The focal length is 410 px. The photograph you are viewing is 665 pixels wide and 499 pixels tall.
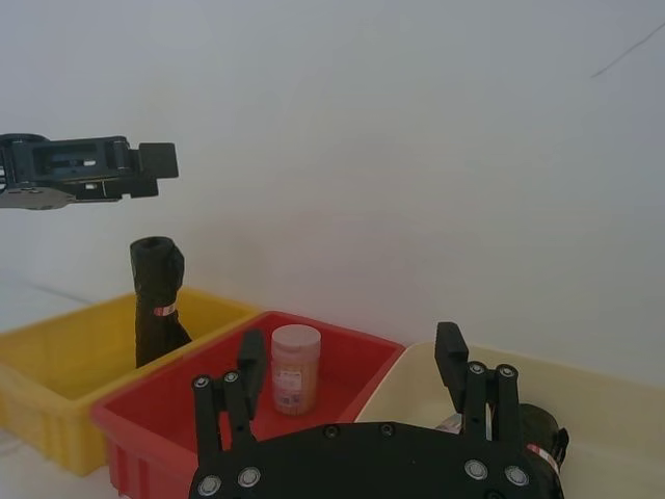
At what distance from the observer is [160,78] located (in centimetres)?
52.5

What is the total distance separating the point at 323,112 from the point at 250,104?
9.6 cm

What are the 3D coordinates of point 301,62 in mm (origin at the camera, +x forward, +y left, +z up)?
(447, 36, 206)

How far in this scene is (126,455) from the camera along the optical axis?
29.3cm

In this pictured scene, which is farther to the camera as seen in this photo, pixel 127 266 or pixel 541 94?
pixel 127 266

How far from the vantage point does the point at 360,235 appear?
18.27 inches

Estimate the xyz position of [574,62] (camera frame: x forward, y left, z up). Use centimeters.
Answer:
(33.9, -20.1, 15.7)

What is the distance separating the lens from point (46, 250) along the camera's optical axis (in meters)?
0.694

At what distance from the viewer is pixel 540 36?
1.132 ft

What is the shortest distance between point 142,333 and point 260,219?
0.611ft

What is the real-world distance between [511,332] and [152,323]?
37.8 cm

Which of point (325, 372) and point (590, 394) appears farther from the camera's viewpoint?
point (325, 372)

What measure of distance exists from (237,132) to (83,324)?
29.3 centimetres

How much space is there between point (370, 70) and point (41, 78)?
0.522 meters

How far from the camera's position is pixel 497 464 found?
0.103m

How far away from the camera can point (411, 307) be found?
45.7cm

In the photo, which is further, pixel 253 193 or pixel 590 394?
pixel 253 193

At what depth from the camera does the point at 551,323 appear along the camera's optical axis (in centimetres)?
39.9

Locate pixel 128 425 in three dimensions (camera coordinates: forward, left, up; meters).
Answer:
(0.289, 0.147, -0.126)

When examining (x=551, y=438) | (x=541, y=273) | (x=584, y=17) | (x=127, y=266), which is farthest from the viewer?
(x=127, y=266)

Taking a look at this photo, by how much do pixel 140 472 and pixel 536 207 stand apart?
0.394 m

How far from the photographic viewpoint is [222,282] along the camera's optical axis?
55.5 centimetres

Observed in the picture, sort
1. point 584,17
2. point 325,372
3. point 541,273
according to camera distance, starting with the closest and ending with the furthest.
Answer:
1. point 584,17
2. point 541,273
3. point 325,372
